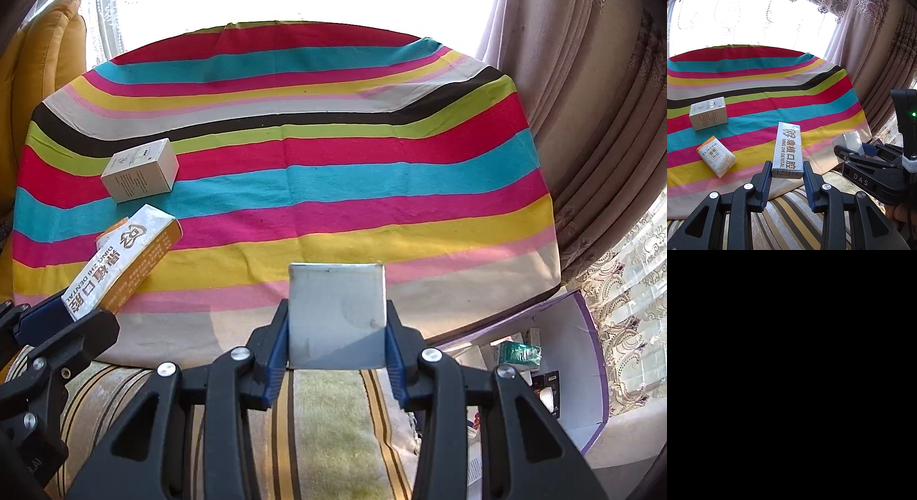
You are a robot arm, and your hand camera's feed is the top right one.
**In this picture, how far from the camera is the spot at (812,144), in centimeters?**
about 30.5 centimeters

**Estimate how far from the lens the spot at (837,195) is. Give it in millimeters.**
about 65 millimeters

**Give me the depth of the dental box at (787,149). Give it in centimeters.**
about 12.4 centimeters

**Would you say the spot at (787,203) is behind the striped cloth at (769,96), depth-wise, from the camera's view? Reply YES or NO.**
NO

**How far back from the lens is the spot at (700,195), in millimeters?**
about 139 millimeters

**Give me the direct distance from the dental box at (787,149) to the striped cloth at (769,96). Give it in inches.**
about 12.8 inches

